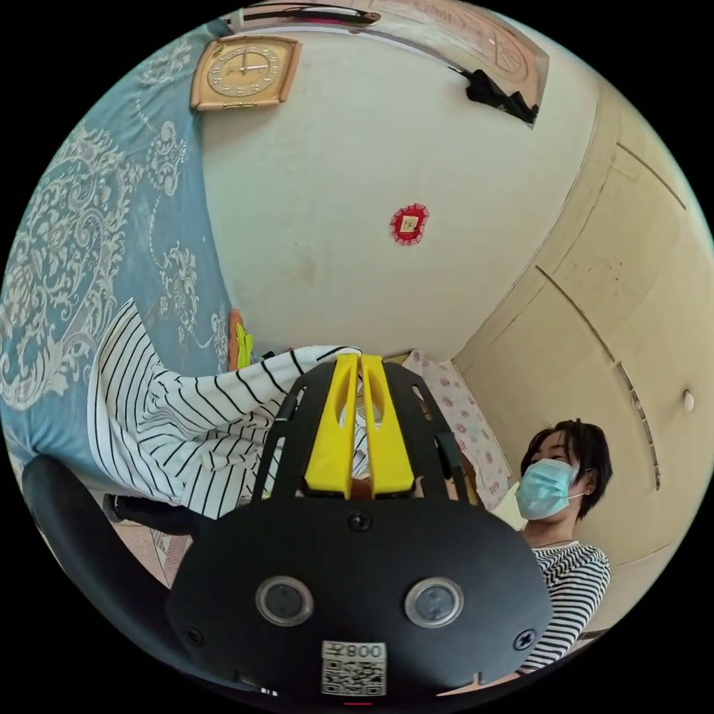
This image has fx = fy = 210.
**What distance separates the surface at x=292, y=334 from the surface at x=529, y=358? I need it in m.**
2.67

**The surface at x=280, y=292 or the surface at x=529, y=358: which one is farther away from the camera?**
surface at x=529, y=358

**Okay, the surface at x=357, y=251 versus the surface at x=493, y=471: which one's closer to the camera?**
surface at x=357, y=251

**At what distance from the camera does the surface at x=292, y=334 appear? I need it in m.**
1.70

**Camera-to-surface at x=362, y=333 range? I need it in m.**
2.03

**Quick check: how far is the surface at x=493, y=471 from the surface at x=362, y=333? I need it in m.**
2.14

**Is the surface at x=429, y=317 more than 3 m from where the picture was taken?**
no

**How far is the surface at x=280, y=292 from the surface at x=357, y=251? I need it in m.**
0.58

